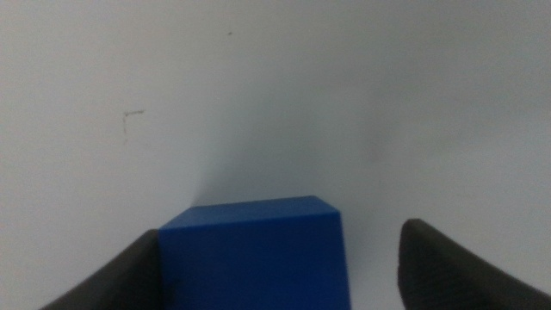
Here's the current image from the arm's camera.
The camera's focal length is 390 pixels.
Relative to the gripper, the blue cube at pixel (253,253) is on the left.
